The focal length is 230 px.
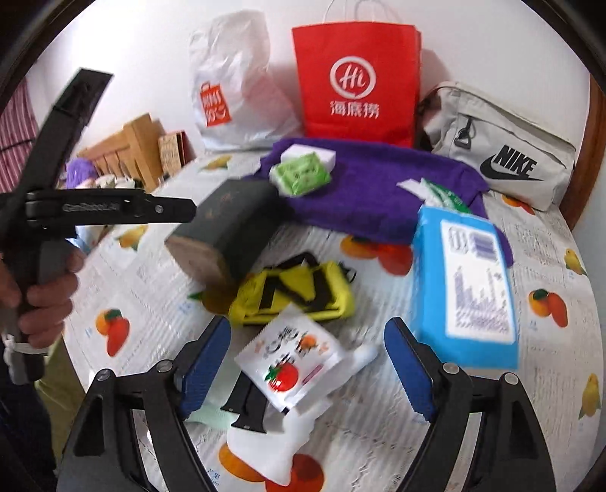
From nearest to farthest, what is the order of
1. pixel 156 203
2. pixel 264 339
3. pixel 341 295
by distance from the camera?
pixel 156 203, pixel 264 339, pixel 341 295

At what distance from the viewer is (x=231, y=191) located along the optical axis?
25.0cm

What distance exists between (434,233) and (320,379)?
0.152 m

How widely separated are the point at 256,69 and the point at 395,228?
39.5 cm

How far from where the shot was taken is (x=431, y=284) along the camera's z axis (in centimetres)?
15.4

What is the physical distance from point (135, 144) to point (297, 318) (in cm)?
99.9

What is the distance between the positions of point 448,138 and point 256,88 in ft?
1.227

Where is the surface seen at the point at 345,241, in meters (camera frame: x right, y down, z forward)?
(0.043, -0.019, 0.267)

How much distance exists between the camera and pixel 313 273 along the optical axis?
0.215 metres

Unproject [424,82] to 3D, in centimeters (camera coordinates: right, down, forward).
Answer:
(25.2, -38.0, 35.0)

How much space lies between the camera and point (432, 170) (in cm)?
35.1

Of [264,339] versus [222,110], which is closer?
[264,339]

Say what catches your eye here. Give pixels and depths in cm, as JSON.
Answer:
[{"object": "green tissue pack", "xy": [301, 174], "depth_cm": 30.3}, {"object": "white snack packet", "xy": [292, 363], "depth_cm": 14.5}, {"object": "blue tissue pack", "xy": [466, 284], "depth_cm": 14.7}, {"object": "purple towel", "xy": [379, 182], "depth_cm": 34.1}]

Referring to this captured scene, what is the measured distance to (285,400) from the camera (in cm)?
13.0

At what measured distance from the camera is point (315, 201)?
264 mm

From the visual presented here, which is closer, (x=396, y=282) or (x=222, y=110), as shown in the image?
(x=396, y=282)

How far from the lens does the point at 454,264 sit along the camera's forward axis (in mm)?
160

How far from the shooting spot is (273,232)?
11.00 inches
